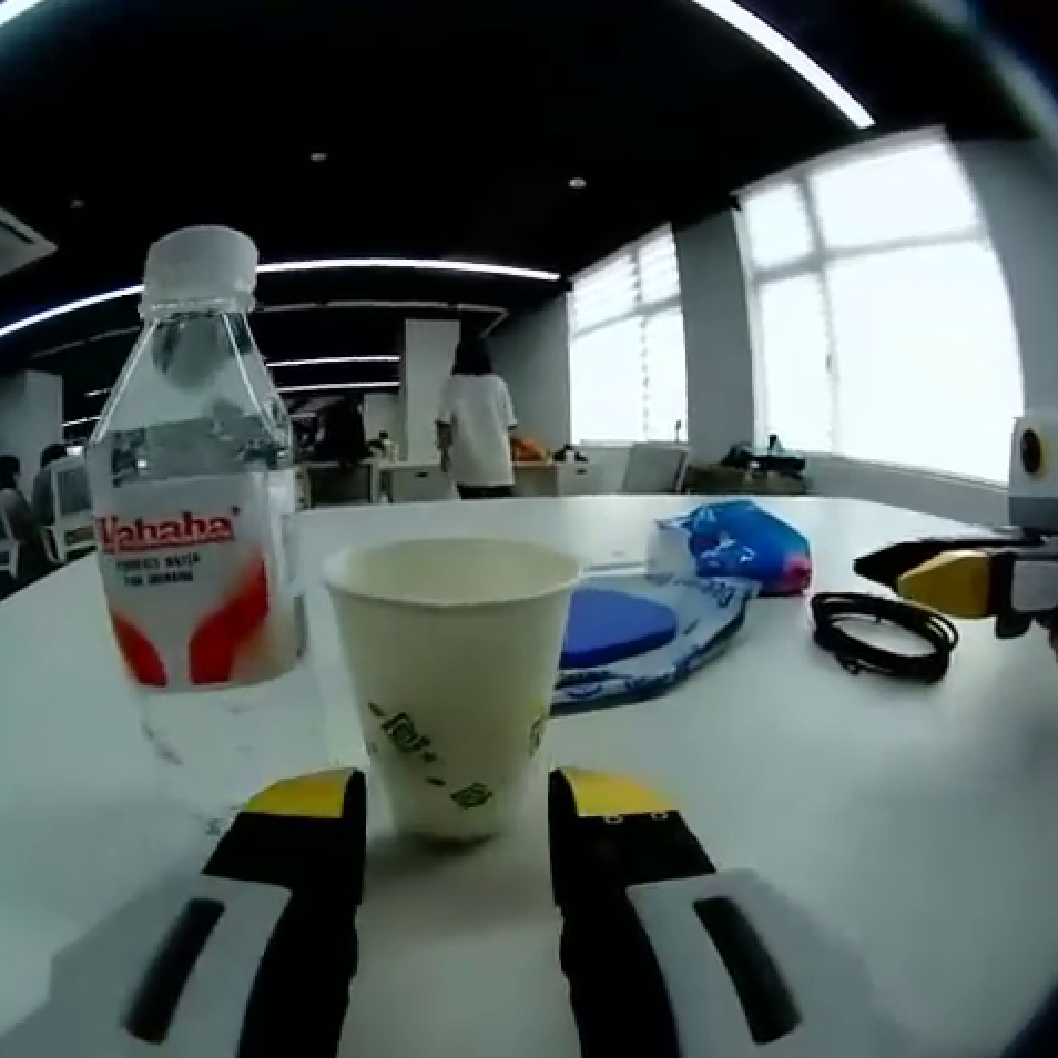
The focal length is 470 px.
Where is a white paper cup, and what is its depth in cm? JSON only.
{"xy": [449, 624], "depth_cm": 10.1}
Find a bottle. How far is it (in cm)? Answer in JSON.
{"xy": [194, 442], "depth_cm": 8.3}
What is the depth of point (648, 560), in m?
0.433
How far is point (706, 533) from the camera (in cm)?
37.3
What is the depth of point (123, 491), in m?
0.078
